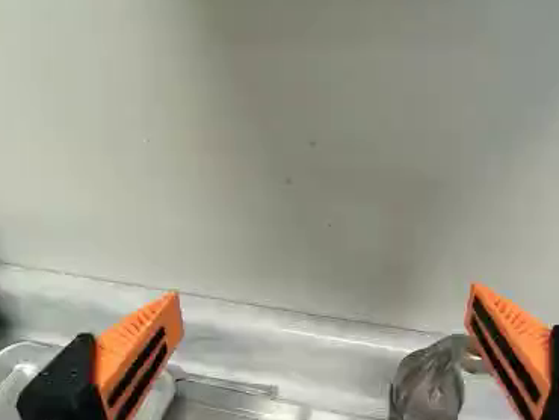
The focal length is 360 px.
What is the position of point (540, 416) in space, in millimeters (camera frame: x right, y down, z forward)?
(86, 68, 108)

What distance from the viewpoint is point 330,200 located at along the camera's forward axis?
29.3cm

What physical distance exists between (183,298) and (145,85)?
0.788 ft

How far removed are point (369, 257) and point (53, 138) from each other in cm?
29.3

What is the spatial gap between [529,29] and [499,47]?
0.055 feet

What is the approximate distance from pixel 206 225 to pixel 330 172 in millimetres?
137

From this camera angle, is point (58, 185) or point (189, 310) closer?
point (58, 185)

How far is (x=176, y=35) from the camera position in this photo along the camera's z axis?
0.815ft

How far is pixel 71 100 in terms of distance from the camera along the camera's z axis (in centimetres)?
30.5

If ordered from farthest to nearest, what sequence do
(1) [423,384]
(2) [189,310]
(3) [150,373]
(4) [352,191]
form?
(2) [189,310]
(4) [352,191]
(1) [423,384]
(3) [150,373]

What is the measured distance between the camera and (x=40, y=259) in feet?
1.512

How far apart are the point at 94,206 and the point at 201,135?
0.515 ft

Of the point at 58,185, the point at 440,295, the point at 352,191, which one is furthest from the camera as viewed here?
the point at 58,185

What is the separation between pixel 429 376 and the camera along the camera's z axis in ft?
0.707

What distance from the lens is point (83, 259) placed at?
1.434ft

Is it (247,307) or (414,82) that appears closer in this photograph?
(414,82)

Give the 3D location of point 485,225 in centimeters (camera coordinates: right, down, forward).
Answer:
(16.1, 1.3, 26.7)

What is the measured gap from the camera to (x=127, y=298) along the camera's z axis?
0.434 metres

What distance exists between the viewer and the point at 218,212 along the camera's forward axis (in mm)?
335

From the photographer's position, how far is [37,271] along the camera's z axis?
0.474 m

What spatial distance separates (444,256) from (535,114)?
132 mm

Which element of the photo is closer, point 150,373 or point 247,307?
point 150,373

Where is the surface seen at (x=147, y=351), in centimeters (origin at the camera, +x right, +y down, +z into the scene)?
(-5.3, 5.8, 15.4)
